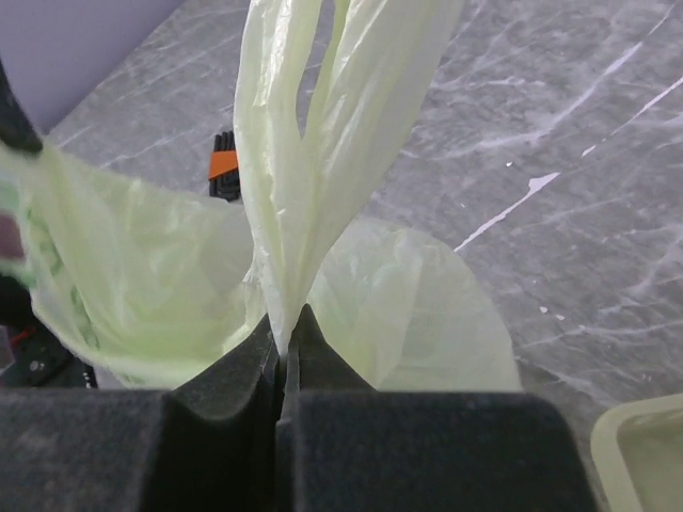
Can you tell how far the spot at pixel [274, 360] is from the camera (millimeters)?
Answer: Looks like 95 millimeters.
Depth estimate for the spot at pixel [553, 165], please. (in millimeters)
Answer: 339 millimeters, roughly.
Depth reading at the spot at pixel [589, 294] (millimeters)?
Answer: It's 303 millimeters away.
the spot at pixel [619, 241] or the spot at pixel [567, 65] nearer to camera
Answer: The spot at pixel [619, 241] sits closer.
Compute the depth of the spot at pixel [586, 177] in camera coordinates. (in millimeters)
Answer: It's roughly 327 millimeters from the lens.
